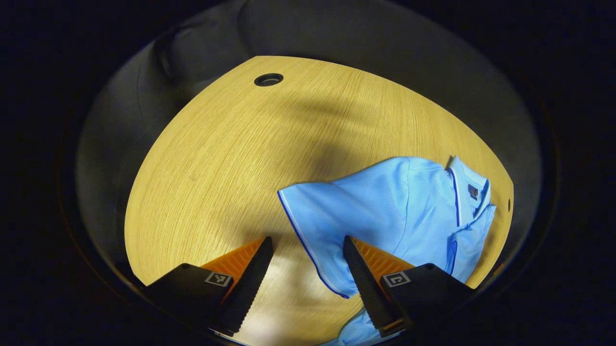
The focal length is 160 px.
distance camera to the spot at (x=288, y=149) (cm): 19
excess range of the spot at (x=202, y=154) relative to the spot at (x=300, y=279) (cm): 5
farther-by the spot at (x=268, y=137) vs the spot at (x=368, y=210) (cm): 4
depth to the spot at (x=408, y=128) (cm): 21
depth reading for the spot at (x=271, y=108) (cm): 22
